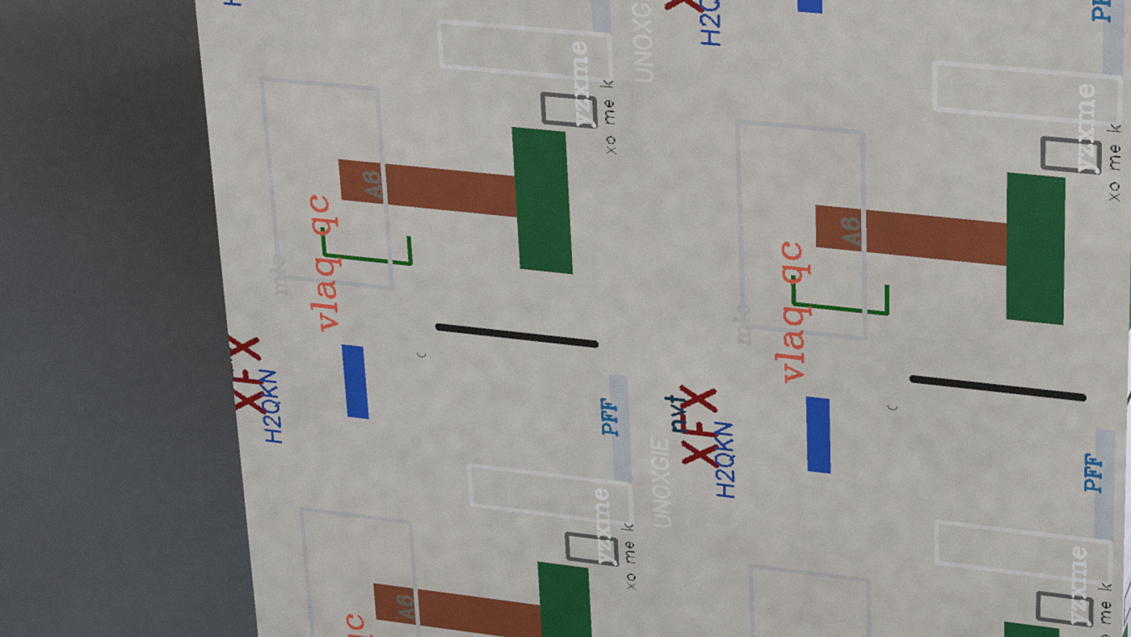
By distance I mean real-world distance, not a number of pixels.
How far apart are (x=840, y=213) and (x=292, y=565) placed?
16.7 cm

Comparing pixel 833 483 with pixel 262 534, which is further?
pixel 262 534

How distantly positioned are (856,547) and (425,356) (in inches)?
4.06

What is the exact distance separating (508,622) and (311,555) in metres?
0.048

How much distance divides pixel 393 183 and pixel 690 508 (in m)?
0.096

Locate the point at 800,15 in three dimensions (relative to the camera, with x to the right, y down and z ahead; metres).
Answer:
(0.047, -0.061, 0.756)

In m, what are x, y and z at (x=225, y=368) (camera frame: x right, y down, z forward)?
(-0.102, 0.015, 1.123)

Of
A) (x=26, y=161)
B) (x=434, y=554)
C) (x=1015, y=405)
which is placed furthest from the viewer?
(x=26, y=161)

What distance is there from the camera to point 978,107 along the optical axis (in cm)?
75.2

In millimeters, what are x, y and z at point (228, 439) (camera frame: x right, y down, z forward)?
(-98, 35, 1083)

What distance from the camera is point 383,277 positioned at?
0.816 meters

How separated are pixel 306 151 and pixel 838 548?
0.143 meters

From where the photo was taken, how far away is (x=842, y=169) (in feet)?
2.521

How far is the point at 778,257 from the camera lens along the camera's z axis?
2.566ft

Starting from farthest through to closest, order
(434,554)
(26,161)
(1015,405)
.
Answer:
(26,161) → (434,554) → (1015,405)

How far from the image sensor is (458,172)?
798mm

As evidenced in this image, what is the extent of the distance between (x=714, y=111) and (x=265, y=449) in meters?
0.143

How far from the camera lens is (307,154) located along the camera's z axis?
808 mm

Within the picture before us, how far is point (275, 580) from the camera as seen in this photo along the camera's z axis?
2.830 feet

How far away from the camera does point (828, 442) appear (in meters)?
0.799

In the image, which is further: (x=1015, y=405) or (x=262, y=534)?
(x=262, y=534)

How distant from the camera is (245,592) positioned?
100.6 cm
